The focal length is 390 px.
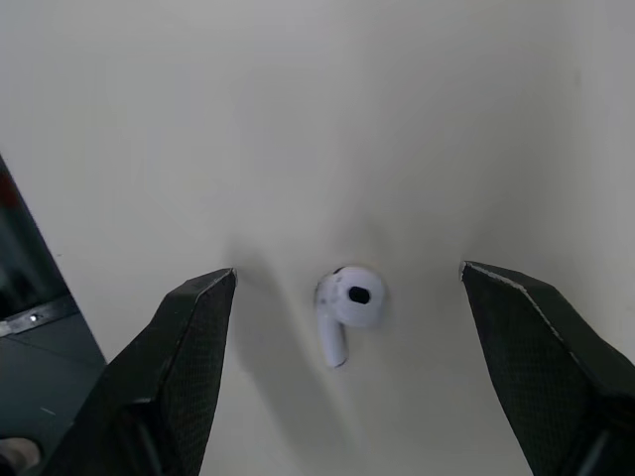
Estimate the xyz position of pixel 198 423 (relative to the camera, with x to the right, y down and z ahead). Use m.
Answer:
(-0.022, 0.034, 0.071)

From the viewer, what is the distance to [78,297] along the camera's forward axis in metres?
0.111

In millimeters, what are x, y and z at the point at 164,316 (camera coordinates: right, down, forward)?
(-28, 14, 71)

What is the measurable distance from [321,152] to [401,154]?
19 millimetres

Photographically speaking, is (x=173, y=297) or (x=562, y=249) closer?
(x=173, y=297)

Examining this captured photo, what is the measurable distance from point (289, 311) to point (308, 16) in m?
0.073

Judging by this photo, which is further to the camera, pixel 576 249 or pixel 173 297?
pixel 576 249

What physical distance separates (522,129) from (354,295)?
2.25 inches

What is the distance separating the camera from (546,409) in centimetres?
6.8

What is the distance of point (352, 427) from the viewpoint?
0.116 metres

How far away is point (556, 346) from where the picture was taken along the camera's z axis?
2.50 inches

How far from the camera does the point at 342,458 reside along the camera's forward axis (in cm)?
12.0

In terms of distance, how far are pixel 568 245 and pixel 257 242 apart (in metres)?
0.080

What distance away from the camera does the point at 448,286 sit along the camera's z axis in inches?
3.98

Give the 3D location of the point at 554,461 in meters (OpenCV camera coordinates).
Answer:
(0.041, 0.038, 0.066)

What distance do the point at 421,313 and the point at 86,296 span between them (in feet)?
0.309

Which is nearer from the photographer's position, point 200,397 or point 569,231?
point 200,397

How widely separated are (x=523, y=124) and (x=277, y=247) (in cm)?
6.7

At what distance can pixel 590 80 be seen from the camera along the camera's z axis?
0.087m

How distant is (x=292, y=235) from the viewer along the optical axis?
10.1 centimetres

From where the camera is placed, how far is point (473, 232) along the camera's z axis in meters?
0.098
